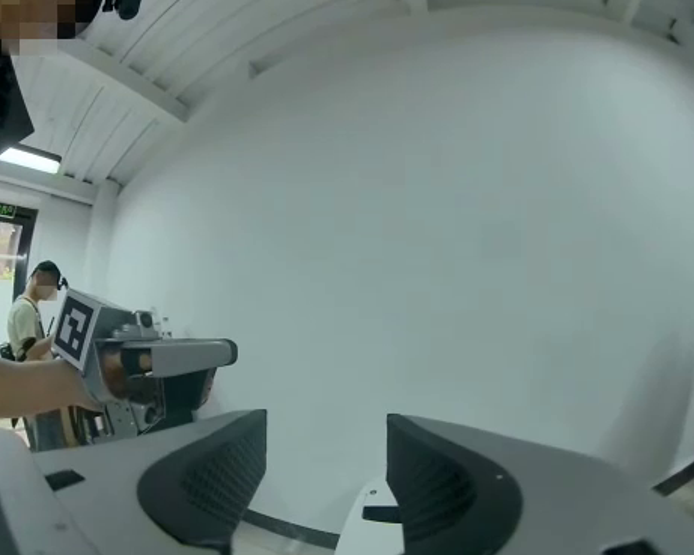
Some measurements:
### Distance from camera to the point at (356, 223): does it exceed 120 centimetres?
No.

